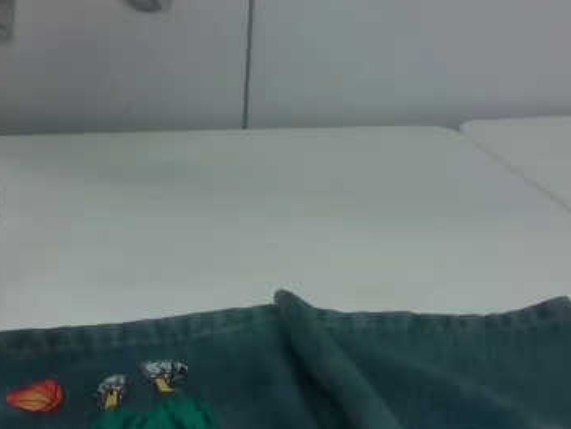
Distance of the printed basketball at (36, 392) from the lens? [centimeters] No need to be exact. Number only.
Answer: 47
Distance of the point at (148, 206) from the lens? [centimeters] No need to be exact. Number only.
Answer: 69
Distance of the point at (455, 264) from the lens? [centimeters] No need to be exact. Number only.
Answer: 64
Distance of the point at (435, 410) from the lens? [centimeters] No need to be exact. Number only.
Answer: 47
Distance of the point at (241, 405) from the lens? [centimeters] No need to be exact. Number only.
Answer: 47
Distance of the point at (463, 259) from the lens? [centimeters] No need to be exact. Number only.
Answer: 65
